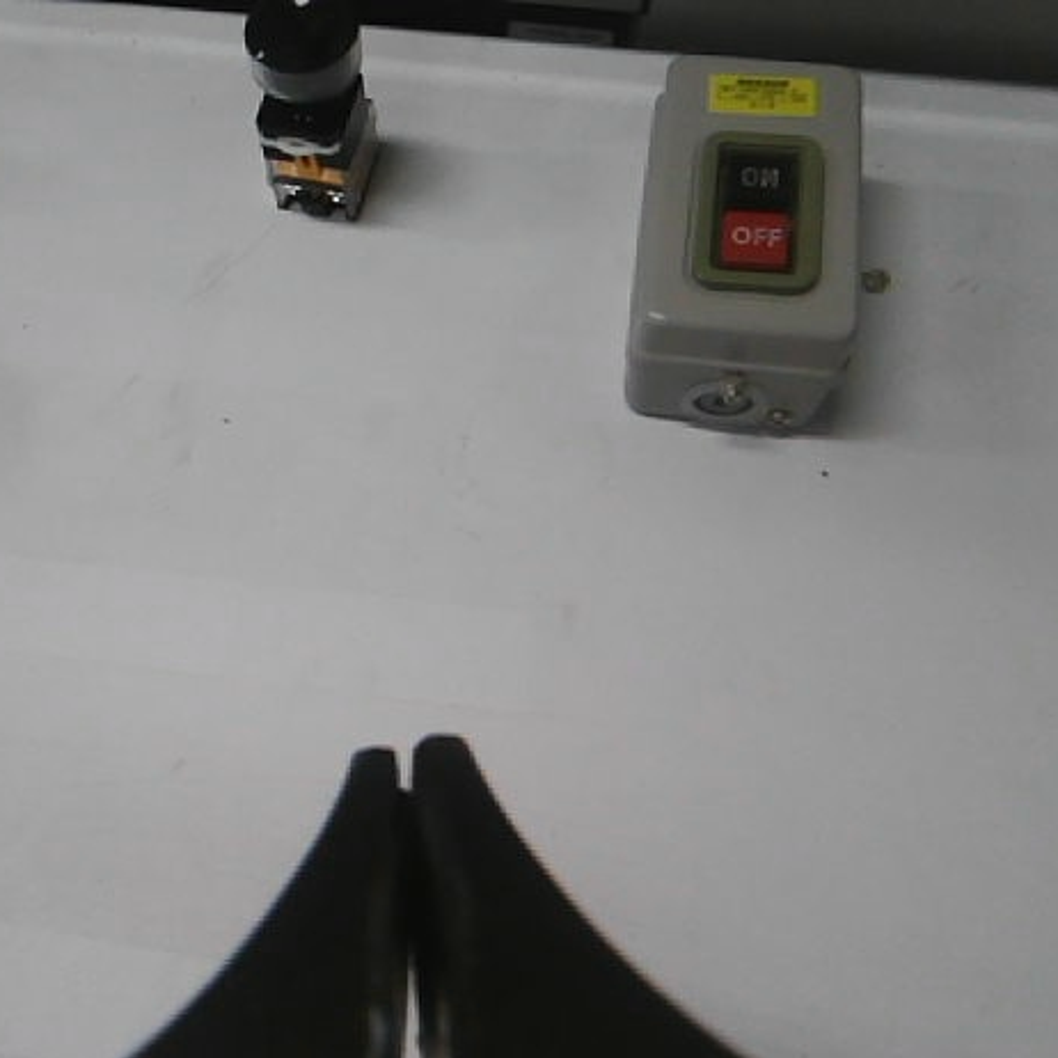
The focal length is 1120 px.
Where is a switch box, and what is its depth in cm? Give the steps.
Pixel: (745, 287)
Edges: (733, 426), (767, 63)
Size in pixels = √((767 - 733)² + (426 - 63)²) = 365 px
Actual size ≈ 10.7 cm
Distance = focal length · actual size / size in pixels = 1120 · 10.7 / 365 = 32.8 cm
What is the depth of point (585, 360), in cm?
35.8
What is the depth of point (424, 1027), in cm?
9.4
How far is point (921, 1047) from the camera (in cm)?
26.8
